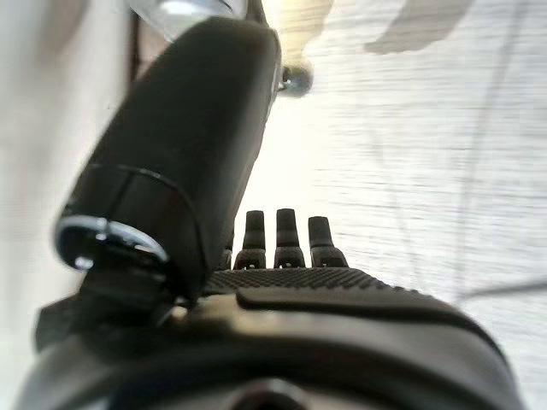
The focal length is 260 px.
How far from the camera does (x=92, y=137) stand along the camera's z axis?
402 mm

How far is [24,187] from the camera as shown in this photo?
0.36m

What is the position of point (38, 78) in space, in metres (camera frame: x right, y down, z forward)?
(-0.279, -0.163, 0.335)

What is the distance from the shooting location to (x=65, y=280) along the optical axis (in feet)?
1.41

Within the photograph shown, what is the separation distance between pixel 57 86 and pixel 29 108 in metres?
0.05

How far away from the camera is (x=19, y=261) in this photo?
1.284 feet

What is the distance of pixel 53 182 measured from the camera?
0.38m

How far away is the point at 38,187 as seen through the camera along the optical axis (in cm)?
37.2

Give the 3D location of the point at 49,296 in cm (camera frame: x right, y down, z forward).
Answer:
(-33.6, 15.5, 42.5)

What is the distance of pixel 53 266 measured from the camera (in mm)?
414

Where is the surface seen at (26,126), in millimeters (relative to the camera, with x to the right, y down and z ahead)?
(-303, -102, 344)

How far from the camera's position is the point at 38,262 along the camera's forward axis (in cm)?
40.3

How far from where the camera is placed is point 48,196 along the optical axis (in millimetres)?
381
